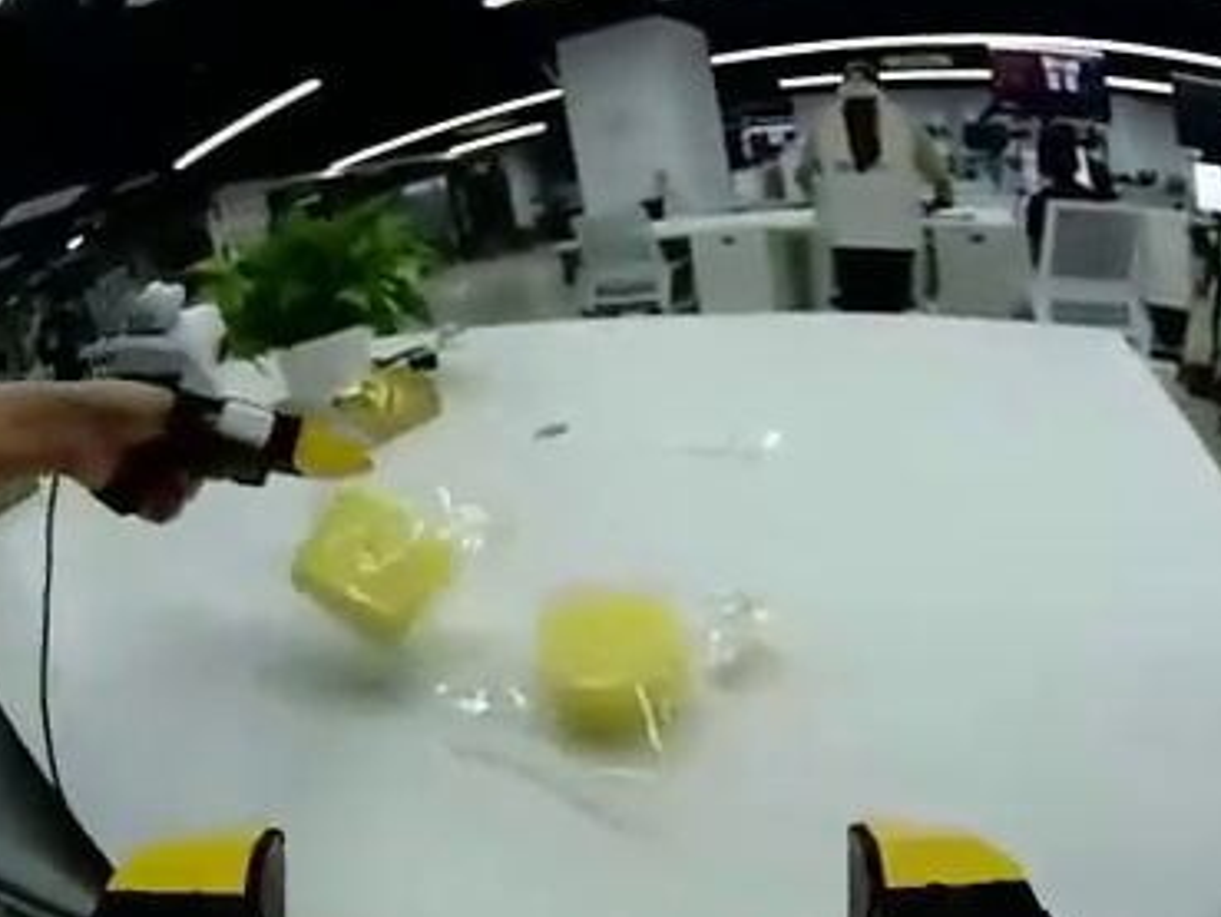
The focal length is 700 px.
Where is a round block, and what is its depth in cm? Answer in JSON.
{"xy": [613, 663], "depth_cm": 34.0}
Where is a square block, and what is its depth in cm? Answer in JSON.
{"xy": [378, 557], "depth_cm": 41.9}
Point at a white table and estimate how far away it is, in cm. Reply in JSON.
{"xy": [1086, 607], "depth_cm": 33.9}
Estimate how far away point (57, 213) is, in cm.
415.0
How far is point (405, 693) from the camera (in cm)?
41.2
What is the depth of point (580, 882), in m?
0.27
